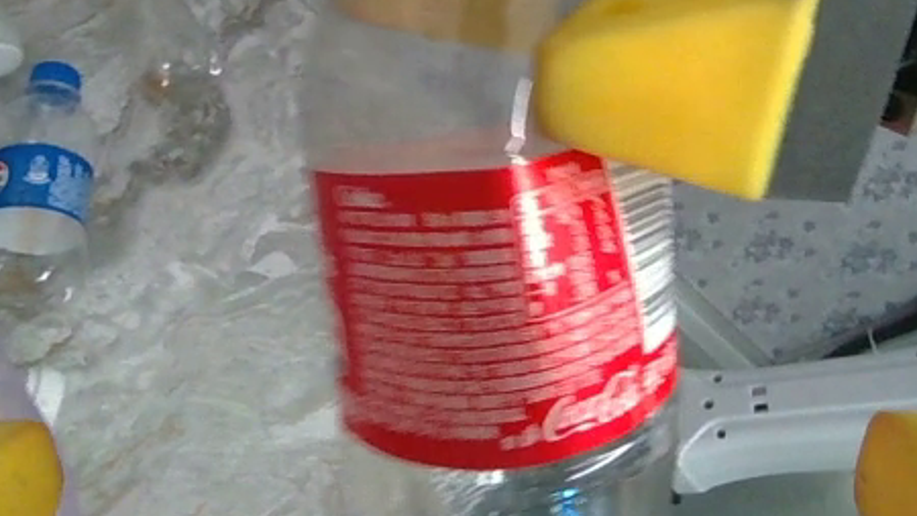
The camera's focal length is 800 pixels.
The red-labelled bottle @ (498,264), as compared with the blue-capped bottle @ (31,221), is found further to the right in the image.
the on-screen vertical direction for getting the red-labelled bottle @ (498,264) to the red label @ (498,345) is down
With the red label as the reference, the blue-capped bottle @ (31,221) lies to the left in the picture.
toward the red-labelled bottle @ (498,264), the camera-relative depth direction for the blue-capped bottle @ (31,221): closer
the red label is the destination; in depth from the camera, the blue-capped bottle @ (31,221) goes closer
